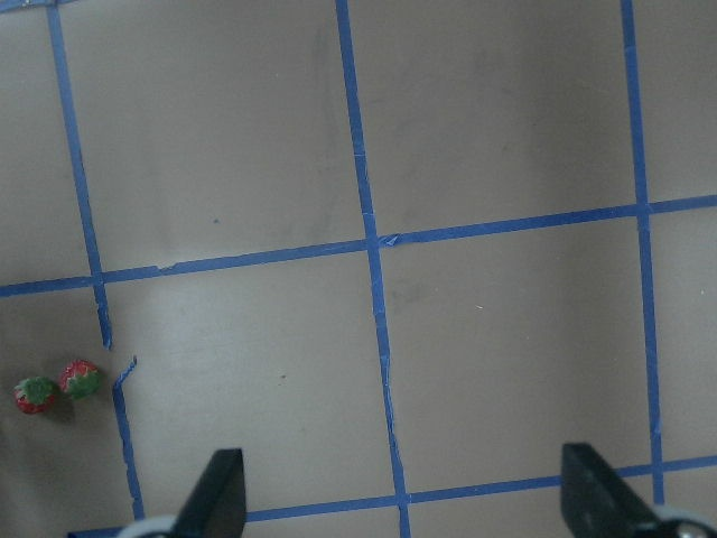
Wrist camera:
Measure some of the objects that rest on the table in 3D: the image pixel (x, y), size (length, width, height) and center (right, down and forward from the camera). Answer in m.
- red strawberry: [80, 379]; [0.029, 0.027, 0.033]; [-0.237, 0.093, 0.449] m
- red strawberry: [35, 395]; [0.029, 0.023, 0.031]; [-0.277, 0.107, 0.452] m

